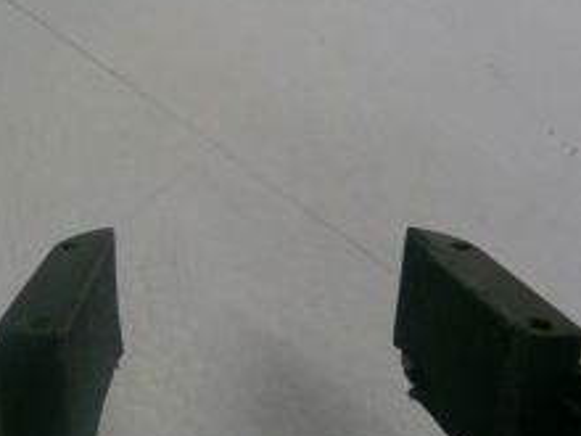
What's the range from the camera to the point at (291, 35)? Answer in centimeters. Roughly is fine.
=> The depth is 21 cm.
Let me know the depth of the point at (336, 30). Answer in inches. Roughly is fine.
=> Roughly 8 in.
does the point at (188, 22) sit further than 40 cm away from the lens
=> no
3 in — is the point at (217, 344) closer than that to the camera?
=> no
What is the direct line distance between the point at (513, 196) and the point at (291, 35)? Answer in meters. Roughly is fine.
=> Around 0.09 m.
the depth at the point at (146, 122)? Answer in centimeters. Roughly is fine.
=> Roughly 18 cm.
